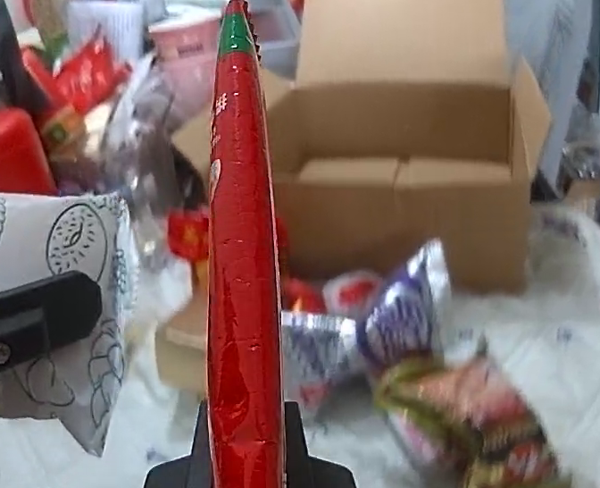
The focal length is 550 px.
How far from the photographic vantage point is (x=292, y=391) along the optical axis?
11.85 inches

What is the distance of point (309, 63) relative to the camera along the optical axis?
0.582m

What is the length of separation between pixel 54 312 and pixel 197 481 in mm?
67

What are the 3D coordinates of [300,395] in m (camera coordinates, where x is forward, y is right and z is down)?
(0.300, 0.001, 0.085)

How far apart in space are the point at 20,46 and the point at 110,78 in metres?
0.139

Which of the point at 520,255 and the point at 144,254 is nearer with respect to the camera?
the point at 520,255

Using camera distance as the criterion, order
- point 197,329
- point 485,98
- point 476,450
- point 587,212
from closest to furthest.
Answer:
point 476,450
point 197,329
point 485,98
point 587,212

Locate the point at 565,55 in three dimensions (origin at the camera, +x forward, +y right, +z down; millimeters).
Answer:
(619, 344, -242)

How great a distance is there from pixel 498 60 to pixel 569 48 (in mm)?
178

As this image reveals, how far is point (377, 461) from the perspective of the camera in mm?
270

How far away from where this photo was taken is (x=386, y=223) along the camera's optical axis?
365 mm

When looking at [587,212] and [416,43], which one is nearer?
[416,43]

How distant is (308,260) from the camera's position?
1.322 ft

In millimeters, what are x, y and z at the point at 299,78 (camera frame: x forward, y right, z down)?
(583, 1, -181)

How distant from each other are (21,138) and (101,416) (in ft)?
1.234

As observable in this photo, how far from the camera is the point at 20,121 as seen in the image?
17.30 inches

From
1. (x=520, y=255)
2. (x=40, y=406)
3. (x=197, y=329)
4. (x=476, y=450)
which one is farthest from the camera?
(x=520, y=255)

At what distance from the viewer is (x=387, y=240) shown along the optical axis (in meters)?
0.374

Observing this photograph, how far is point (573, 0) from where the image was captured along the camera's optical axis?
56.7 cm

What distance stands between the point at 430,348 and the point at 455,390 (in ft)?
0.231

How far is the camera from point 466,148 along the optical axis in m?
0.559

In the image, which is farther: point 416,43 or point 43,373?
point 416,43

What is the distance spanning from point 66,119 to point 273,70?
302mm
